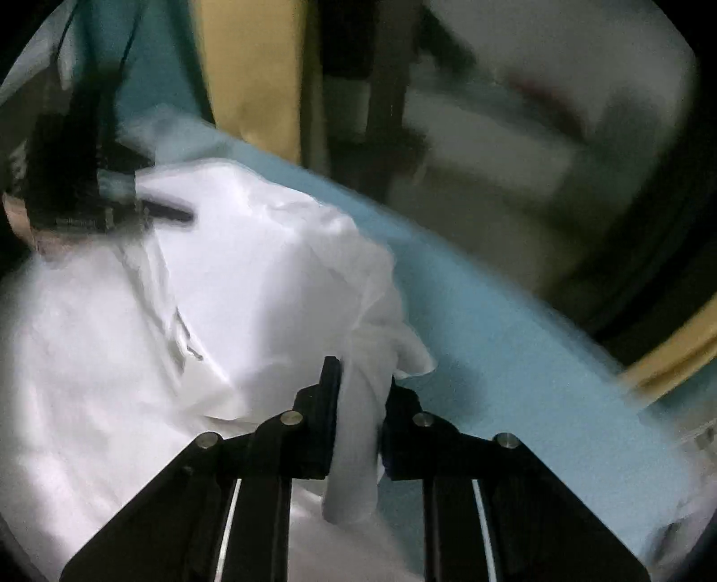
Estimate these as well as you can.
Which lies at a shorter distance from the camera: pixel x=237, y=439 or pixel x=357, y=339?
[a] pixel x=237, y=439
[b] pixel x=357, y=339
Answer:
a
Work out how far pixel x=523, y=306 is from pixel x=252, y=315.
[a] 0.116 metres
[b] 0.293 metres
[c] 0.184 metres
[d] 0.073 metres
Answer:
c
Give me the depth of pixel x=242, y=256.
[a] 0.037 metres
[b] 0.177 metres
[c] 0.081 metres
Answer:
b
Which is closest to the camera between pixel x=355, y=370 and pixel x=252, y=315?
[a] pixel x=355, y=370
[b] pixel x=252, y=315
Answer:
a
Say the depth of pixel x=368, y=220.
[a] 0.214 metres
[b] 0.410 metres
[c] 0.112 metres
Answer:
a
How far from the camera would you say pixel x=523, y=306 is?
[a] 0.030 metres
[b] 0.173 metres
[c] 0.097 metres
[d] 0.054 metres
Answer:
b
